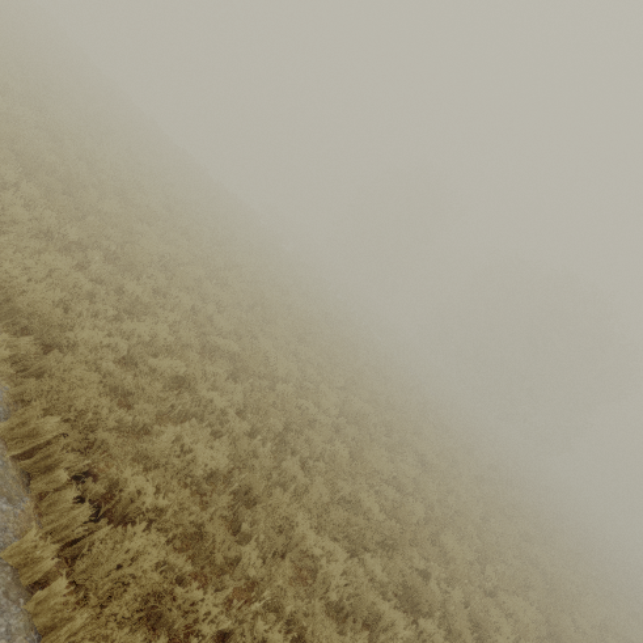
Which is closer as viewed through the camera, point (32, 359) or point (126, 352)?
point (32, 359)

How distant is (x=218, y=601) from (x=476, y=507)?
514 inches

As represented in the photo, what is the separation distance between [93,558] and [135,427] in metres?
2.38

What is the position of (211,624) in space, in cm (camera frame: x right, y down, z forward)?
(-110, 306, 425)

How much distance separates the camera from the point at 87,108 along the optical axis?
66.9 feet

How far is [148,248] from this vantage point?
11.0m

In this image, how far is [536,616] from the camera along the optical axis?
9934 millimetres

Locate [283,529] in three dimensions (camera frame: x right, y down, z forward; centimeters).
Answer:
(-60, 337, 677)

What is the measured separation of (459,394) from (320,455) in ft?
111

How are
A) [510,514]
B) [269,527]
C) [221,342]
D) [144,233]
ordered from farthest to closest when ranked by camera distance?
[510,514] > [144,233] > [221,342] > [269,527]

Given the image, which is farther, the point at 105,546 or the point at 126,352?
the point at 126,352

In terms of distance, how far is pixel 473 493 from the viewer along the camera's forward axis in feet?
50.4

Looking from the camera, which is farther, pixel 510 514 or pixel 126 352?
pixel 510 514

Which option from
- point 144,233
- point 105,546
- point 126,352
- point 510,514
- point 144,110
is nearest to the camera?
point 105,546

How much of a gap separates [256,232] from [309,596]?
84.5 feet

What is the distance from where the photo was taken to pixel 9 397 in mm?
4900

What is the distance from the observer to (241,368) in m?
9.70

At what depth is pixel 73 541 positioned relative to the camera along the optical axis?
4.28 metres

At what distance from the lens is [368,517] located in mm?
8843

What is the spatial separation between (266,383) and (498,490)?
14185 mm

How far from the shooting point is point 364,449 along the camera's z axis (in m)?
10.9

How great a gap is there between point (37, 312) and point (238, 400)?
12.5 ft
